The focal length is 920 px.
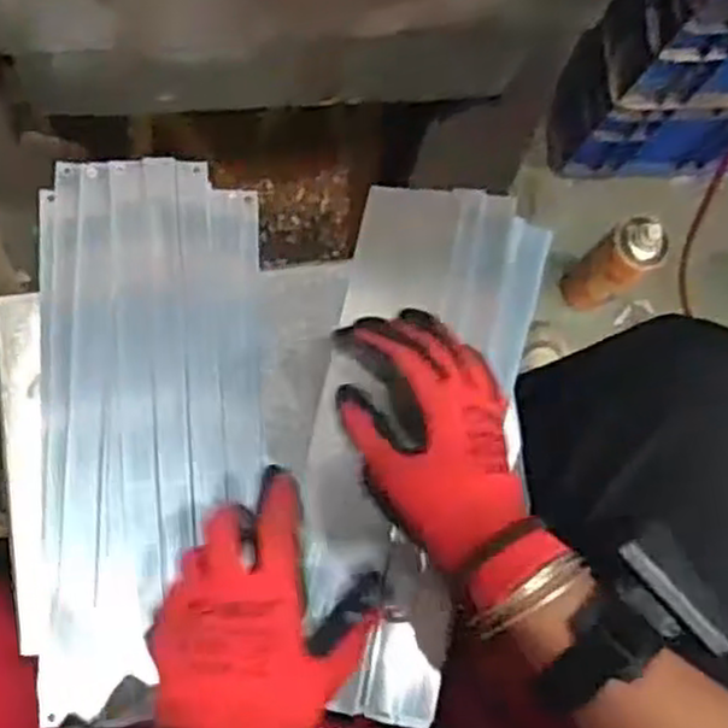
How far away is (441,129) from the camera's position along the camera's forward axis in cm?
77.2

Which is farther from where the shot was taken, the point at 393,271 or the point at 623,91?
the point at 623,91

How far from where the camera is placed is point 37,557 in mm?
523

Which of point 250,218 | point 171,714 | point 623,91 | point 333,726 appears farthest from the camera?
point 623,91

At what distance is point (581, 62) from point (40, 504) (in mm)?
881

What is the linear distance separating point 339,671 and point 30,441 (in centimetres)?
23.7

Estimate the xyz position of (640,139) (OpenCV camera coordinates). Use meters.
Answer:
(0.315, -0.256, 1.168)

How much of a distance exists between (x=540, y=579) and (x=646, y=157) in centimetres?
95.8

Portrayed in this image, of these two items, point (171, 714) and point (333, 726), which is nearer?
point (171, 714)

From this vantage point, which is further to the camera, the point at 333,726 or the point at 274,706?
the point at 333,726

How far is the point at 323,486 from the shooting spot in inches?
22.41

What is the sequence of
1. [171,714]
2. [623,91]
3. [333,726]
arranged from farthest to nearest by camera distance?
[623,91] > [333,726] > [171,714]

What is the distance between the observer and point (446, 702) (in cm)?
54.4

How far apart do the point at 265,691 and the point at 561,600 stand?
14.2cm

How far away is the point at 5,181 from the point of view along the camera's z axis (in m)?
0.69

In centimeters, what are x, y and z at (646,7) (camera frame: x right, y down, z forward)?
(28.3, -36.0, 104.6)

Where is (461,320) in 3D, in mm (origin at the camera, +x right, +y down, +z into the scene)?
(58, -25, 598)

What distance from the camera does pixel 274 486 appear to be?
18.49 inches

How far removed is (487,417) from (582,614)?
10.6 centimetres

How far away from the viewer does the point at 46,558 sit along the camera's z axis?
52.2 cm

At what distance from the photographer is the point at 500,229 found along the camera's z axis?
2.014 ft

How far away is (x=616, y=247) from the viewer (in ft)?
3.59

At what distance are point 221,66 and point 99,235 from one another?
0.408ft
